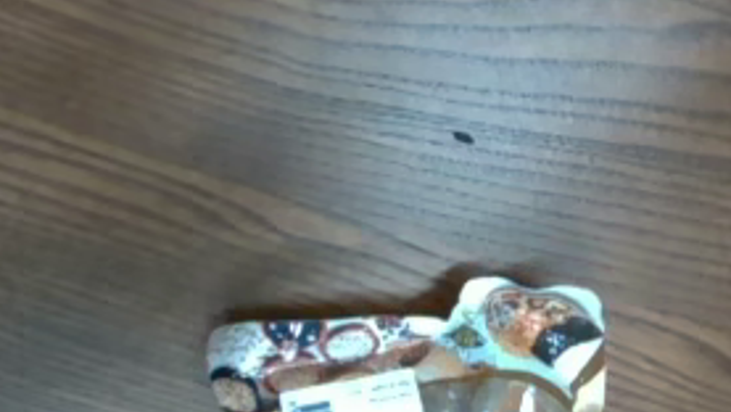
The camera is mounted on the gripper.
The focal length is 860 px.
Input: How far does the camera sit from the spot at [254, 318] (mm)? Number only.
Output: 336
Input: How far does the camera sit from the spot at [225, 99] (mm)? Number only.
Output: 323
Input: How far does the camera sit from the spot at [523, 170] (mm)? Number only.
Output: 338
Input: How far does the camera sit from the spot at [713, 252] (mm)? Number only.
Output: 351
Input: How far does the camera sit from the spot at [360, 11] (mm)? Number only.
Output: 324
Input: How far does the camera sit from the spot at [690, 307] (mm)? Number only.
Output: 353
